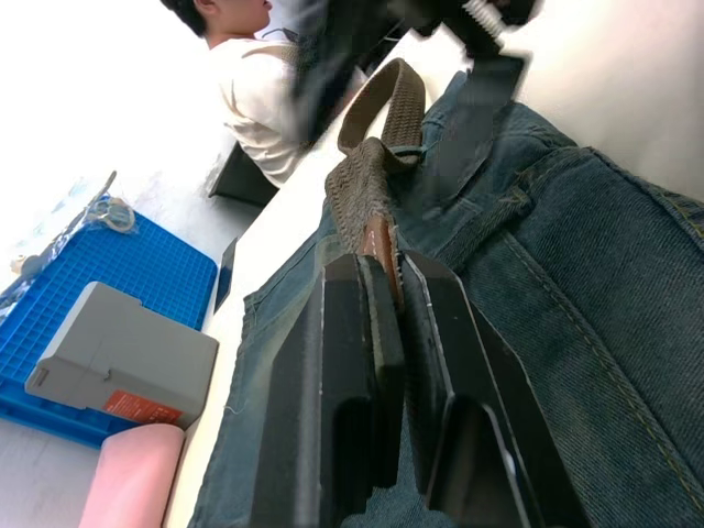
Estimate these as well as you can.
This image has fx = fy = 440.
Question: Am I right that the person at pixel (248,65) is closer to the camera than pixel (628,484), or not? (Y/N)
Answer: N

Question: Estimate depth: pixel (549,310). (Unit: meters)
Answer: 0.168

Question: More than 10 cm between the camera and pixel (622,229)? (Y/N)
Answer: Y

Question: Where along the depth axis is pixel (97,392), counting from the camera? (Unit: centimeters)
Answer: 45.0

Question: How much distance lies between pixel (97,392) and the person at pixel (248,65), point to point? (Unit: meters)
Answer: 0.730

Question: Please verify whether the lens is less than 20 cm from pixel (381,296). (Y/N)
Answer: Y

